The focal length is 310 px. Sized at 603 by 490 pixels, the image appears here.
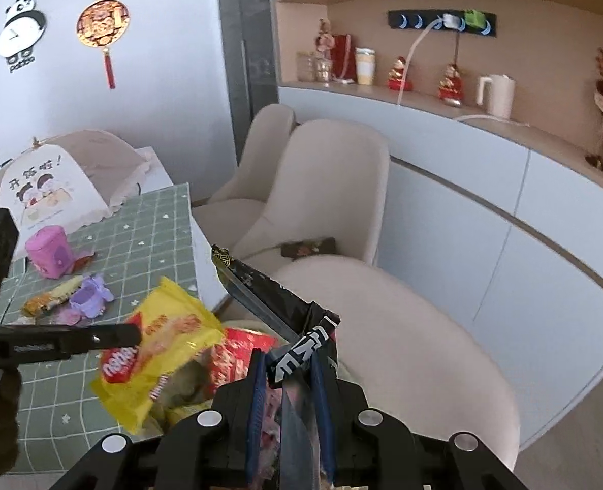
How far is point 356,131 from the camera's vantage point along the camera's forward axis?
2.880ft

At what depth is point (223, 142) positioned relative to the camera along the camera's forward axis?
2341 mm

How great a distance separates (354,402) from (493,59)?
3.661 ft

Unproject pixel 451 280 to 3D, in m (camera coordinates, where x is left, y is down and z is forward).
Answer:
(-0.465, 0.101, 0.893)

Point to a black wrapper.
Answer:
(296, 427)

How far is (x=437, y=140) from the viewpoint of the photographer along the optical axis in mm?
790

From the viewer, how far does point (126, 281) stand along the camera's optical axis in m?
0.486

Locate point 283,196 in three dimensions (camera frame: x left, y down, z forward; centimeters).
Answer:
(5.9, -16.6, 106.4)

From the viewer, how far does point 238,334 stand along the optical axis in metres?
0.291

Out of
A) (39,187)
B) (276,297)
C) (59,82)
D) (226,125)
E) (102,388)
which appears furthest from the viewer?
(226,125)

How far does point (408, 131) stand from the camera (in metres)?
0.873

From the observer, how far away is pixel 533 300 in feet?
2.083

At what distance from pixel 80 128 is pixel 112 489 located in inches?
94.77

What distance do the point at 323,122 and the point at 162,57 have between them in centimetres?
162.6

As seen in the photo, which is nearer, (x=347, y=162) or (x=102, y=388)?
(x=102, y=388)

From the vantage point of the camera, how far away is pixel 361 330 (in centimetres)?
30.3

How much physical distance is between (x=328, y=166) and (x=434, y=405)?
830 mm

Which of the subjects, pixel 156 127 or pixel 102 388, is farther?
pixel 156 127
